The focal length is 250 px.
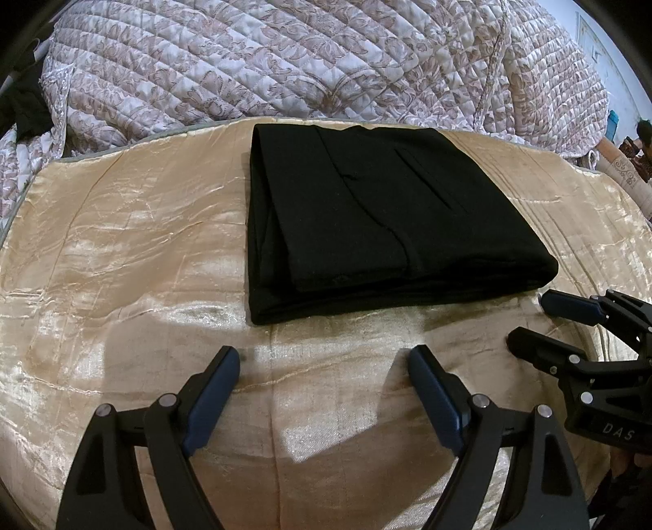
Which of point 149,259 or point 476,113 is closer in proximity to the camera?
point 149,259

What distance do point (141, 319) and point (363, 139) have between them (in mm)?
219

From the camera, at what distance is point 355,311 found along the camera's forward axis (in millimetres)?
125

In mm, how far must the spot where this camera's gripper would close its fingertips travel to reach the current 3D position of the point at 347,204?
77

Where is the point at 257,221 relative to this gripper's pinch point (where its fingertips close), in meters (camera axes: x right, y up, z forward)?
(-0.040, 0.071, 0.018)

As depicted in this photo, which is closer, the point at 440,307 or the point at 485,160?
the point at 440,307

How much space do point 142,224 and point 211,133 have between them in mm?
158

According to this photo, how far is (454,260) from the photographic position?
4.17 inches

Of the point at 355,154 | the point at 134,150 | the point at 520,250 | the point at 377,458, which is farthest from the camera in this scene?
the point at 134,150

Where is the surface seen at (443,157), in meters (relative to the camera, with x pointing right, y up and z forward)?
(0.114, 0.114, 0.193)

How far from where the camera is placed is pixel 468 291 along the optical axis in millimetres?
127

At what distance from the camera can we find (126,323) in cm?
11.5

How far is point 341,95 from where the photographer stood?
28.8cm

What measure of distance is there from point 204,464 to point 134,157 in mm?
339

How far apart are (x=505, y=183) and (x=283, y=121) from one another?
0.284 metres

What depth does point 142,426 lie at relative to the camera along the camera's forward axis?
0.055m

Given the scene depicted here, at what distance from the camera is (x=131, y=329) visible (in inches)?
4.43

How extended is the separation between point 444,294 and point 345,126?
10.06 inches

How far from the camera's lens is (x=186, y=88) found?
0.238 meters

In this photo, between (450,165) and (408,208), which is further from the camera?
(450,165)

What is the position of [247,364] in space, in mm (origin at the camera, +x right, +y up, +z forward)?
(-34, -39, 108)

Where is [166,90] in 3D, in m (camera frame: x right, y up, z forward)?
(-0.224, 0.273, 0.230)

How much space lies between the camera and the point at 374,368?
0.108 metres

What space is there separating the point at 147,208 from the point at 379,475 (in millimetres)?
261

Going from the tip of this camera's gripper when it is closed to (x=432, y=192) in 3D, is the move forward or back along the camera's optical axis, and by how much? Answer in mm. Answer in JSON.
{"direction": "forward", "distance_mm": 25}

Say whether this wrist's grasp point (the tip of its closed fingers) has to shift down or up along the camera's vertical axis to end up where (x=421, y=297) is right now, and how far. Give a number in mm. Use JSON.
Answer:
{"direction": "up", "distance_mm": 25}

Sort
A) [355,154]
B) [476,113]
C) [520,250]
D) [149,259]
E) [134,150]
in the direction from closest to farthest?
[520,250] < [149,259] < [355,154] < [134,150] < [476,113]
